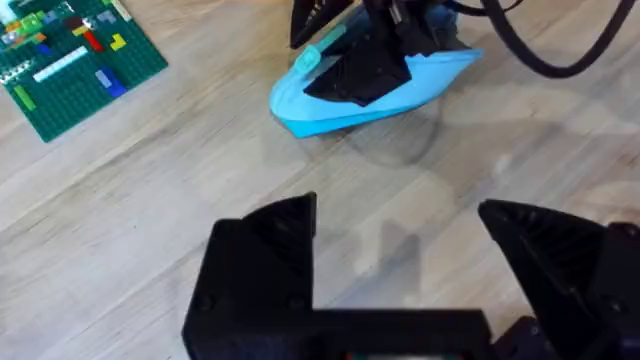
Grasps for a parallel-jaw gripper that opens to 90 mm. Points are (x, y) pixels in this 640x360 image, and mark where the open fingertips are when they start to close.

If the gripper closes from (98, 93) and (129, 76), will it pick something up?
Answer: Yes

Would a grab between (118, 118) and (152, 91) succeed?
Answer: No

